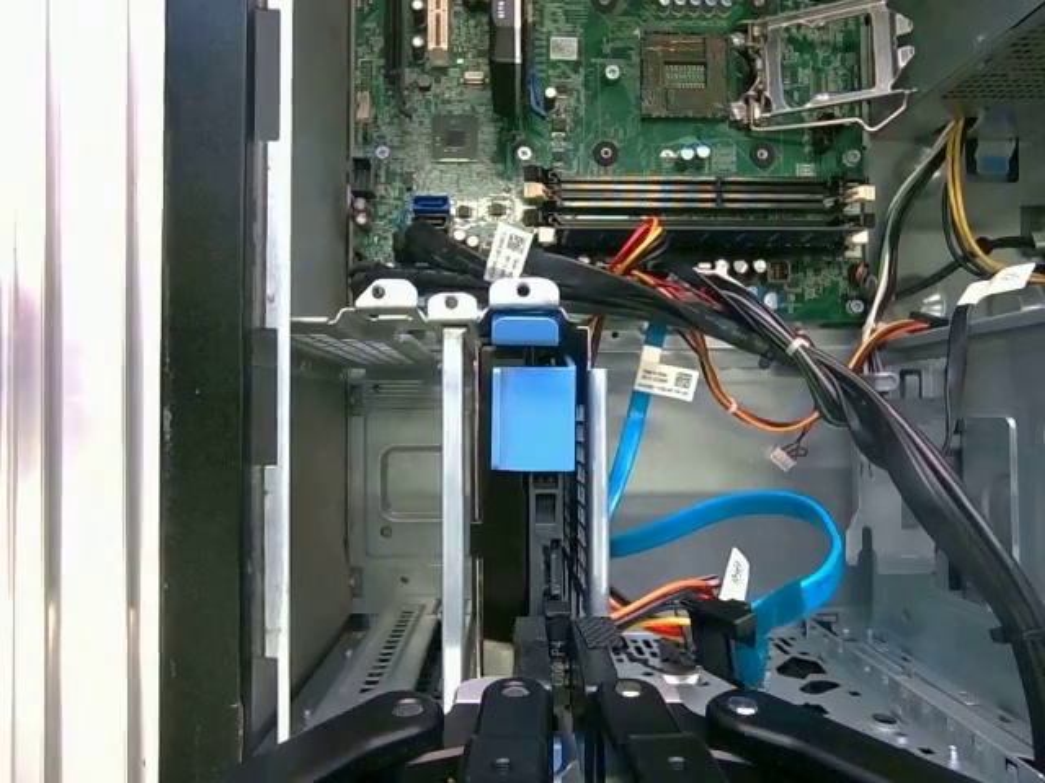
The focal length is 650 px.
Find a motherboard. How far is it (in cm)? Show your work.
Location: (572, 121)
Edge pixels: (350, 162), (862, 162)
Apparent span = 862 - 350 = 512 px
True span ≈ 24.2 cm
Depth = focal length · true span / apparent span = 650 · 24.2 / 512 = 30.7 cm
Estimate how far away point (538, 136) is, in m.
0.307
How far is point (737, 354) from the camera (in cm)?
31.6
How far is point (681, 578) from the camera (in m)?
0.320
